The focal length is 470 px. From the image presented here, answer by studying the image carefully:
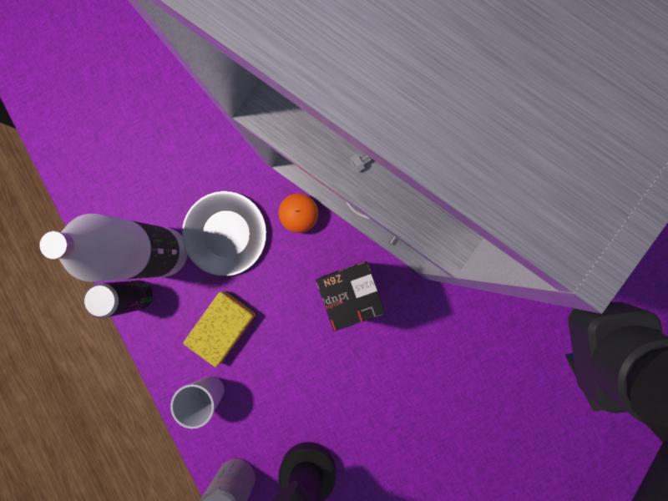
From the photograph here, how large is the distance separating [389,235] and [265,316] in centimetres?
26.0

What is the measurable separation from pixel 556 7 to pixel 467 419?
708 millimetres

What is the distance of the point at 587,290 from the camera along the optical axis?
0.812 ft

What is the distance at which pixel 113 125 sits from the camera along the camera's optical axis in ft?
2.769

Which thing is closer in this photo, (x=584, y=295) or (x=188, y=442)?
(x=584, y=295)

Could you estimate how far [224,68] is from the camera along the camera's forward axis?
17.74 inches

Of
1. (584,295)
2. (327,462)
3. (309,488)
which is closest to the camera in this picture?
(584,295)

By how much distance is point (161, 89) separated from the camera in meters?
0.843

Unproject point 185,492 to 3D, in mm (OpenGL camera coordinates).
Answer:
(-502, -818, -1581)

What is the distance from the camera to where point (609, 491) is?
79.8 cm

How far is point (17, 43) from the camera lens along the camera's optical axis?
85.4cm

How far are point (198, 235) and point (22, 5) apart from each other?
1.760 feet

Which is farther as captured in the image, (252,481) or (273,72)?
(252,481)

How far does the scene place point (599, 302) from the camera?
0.247 metres

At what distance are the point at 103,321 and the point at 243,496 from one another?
1.100 metres

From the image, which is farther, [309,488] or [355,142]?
[309,488]

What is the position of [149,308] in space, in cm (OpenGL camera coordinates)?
(-32.8, -10.3, -83.2)

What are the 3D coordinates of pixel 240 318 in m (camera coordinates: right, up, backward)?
(-0.157, -0.115, -0.789)

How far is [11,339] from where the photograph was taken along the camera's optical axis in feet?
5.299

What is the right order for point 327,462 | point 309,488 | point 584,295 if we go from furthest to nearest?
point 327,462
point 309,488
point 584,295

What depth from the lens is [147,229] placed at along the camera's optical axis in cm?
69.5

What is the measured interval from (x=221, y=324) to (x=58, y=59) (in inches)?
22.40

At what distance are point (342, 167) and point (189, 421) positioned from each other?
485 mm
